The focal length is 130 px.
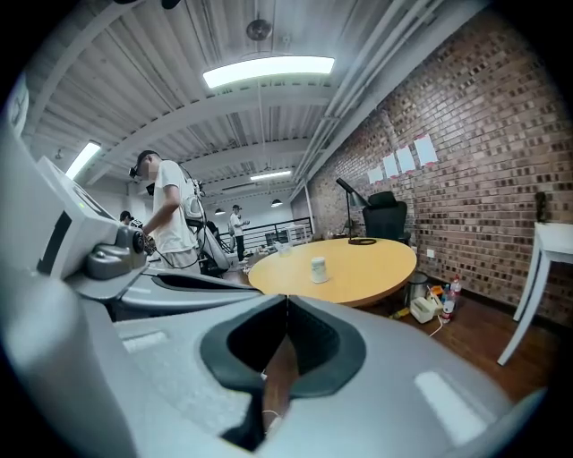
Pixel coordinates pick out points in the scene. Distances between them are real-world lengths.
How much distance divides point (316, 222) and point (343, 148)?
3.059m

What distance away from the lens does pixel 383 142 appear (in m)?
1.477

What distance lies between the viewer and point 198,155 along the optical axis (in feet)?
9.066

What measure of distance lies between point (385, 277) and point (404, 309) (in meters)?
1.078

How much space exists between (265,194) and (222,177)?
1687 mm

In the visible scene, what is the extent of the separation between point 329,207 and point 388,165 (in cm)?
226.6

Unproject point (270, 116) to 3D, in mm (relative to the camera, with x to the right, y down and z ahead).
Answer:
(-329, -2151, 2161)

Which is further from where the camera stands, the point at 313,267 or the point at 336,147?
the point at 336,147

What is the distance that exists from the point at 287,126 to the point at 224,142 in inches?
58.38

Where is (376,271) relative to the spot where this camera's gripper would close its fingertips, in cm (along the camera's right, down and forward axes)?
(37.3, 12.6, 38.0)

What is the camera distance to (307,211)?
17.545ft

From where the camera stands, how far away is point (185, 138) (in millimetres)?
2065

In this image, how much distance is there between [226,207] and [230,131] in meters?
3.042

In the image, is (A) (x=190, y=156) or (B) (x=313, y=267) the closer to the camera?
(B) (x=313, y=267)

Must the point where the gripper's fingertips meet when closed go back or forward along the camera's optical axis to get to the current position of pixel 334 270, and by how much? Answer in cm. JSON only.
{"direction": "forward", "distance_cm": 48.9}

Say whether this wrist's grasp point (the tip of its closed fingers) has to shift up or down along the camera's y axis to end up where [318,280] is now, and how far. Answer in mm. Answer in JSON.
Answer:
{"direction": "down", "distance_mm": 156}

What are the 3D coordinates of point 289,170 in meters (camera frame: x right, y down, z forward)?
(0.052, -1.748, 3.897)

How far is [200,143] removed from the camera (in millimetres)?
2402

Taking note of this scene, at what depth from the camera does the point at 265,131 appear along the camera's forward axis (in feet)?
8.456

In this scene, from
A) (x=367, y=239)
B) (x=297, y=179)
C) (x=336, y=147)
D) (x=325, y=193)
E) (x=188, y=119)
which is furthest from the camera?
(x=297, y=179)

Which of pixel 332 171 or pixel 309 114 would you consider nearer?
pixel 309 114

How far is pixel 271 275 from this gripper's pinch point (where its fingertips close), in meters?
0.620

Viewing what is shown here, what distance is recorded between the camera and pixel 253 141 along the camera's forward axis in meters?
2.899

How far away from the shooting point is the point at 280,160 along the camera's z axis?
155.84 inches

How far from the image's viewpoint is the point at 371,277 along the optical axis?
453mm

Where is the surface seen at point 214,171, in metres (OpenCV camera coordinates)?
(-2.251, -1.747, 3.671)

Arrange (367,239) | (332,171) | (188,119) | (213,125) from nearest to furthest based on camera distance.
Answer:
(367,239)
(188,119)
(213,125)
(332,171)
